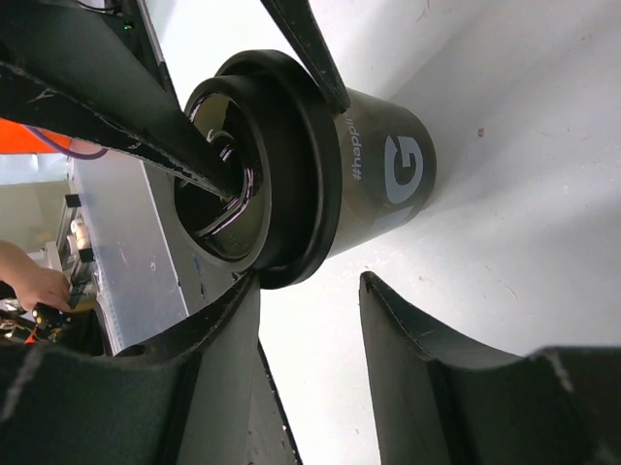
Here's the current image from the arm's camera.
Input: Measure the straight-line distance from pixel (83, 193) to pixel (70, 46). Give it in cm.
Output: 76.6 cm
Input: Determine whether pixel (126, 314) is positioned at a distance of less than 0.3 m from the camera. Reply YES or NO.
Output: NO
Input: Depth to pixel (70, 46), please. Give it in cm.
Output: 9.6 cm
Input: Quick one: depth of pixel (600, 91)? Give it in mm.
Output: 137 mm
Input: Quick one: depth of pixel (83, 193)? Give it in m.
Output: 0.750 m
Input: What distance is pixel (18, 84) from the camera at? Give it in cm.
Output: 8.1 cm
